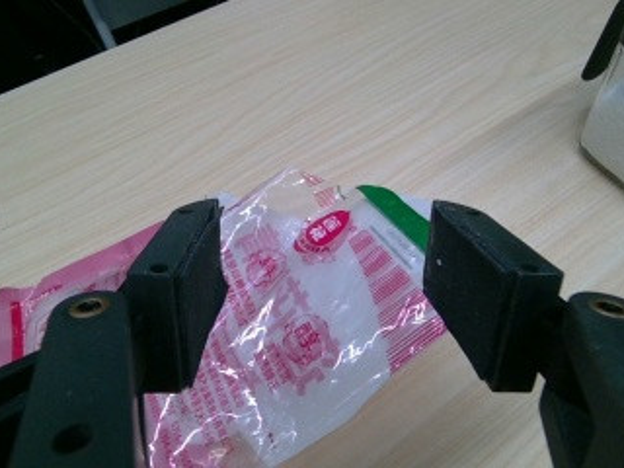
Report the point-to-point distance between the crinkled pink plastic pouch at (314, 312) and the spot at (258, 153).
16.8 cm
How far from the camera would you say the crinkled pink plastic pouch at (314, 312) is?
16.9 cm
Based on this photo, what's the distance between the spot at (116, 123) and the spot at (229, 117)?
10.4 cm
